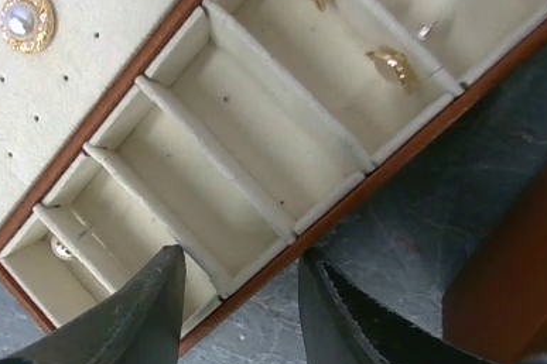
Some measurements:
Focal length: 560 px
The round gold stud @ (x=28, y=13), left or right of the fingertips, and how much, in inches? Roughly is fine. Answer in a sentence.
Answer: My estimate is 2 inches left.
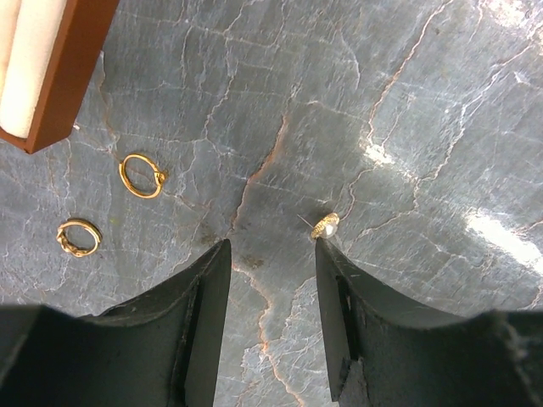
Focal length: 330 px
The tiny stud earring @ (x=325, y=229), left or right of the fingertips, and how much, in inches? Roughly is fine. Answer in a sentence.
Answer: My estimate is 1 inch right.
